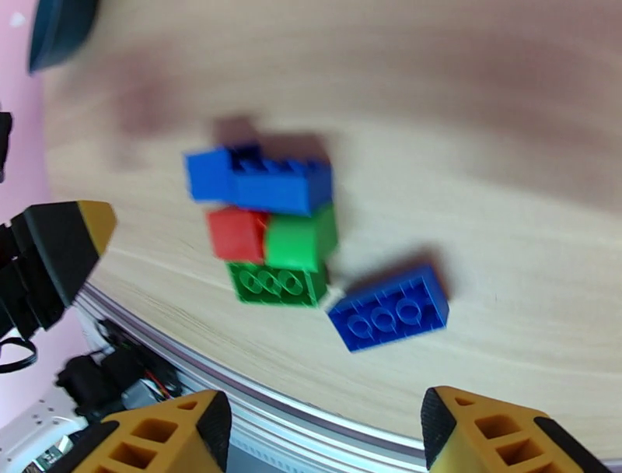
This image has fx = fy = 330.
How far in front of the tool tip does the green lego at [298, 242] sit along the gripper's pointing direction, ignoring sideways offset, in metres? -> Around 0.097 metres to go.
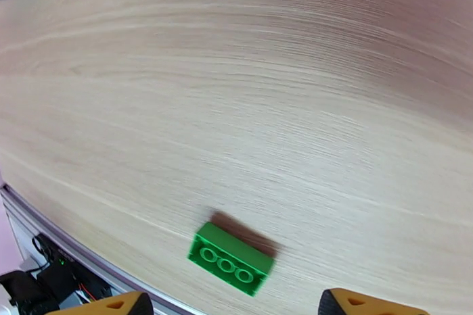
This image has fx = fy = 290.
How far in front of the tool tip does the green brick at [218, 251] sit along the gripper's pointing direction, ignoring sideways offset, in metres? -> Around 0.100 metres to go.
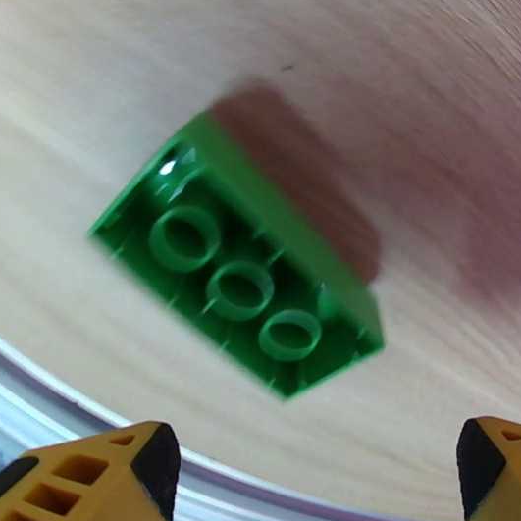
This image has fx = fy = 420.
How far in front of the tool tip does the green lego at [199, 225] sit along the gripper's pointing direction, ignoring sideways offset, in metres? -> Around 0.013 metres to go.
